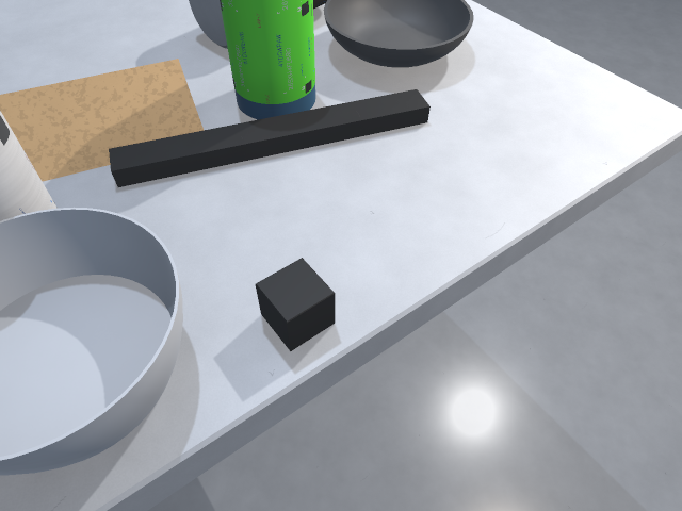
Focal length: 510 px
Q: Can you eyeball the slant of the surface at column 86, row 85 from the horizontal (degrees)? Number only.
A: 24
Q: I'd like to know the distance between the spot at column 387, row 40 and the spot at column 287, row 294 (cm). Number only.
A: 29.8
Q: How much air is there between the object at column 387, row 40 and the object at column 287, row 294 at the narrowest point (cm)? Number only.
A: 20.7
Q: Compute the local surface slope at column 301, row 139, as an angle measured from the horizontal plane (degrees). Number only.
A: 90
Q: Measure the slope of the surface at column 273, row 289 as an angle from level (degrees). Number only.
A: 0
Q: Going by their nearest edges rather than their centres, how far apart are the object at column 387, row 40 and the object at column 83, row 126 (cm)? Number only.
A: 12.1
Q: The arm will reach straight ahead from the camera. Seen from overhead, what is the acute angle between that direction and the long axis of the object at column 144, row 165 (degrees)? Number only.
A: 70
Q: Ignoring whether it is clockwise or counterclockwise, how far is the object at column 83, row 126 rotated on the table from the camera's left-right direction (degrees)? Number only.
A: 24
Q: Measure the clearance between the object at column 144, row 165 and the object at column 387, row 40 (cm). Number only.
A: 2.8
